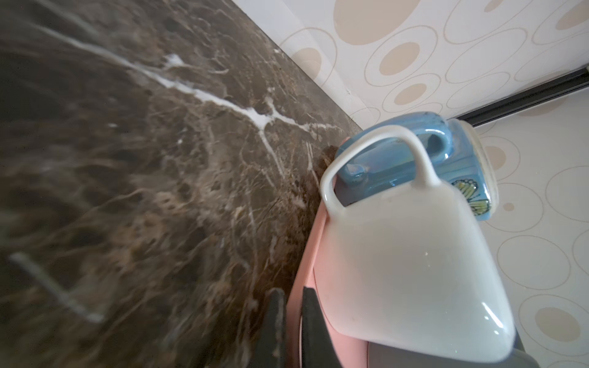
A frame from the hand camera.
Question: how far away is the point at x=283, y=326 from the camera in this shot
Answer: 73mm

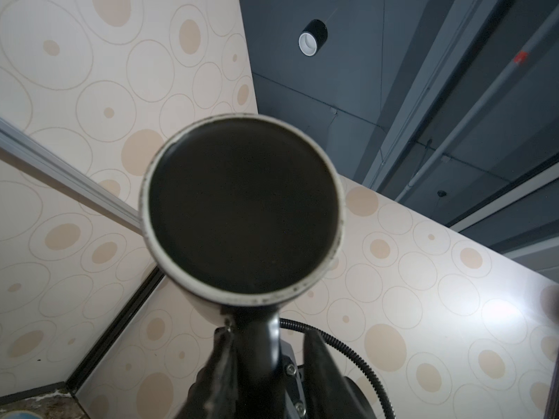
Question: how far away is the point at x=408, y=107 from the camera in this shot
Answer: 2290mm

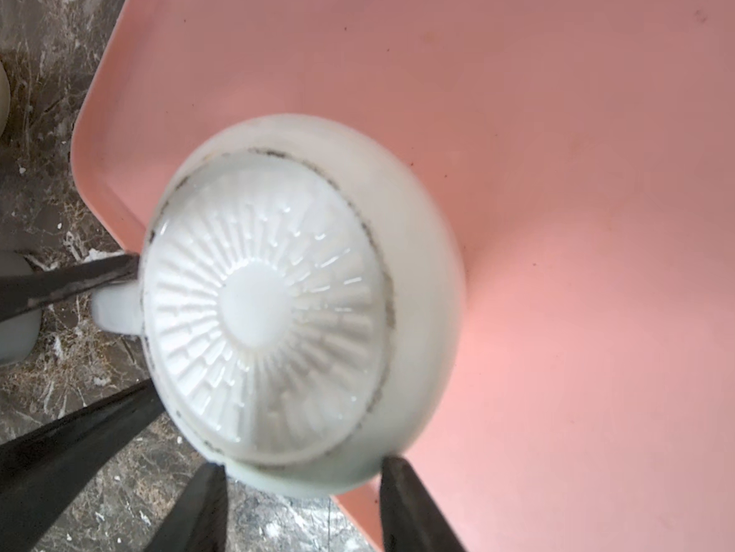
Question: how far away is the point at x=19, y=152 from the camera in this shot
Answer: 261mm

